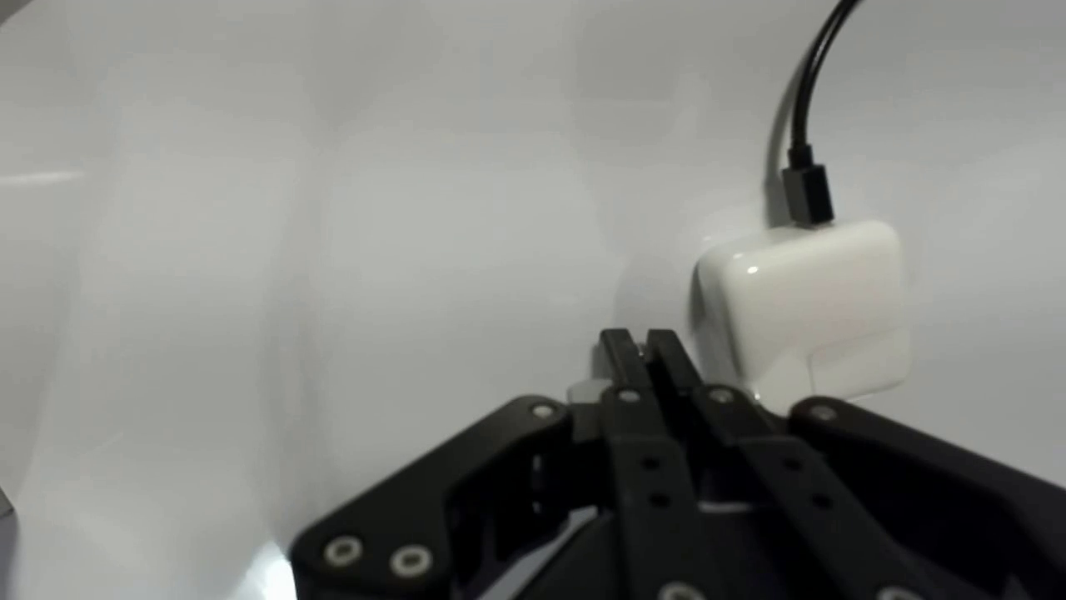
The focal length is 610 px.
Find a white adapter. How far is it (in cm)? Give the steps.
Position in the image: (801, 286)
Edge pixels: (725, 332), (903, 293)
Apparent span = sqrt((903 - 725)**2 + (332 - 293)**2) = 182 px
Actual span ~ 4.3 cm
Distance = focal length * actual span / apparent span = 610 * 4.3 / 182 = 14.4 cm
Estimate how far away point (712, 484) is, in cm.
11.9
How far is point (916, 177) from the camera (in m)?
0.17
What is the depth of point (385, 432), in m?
0.19
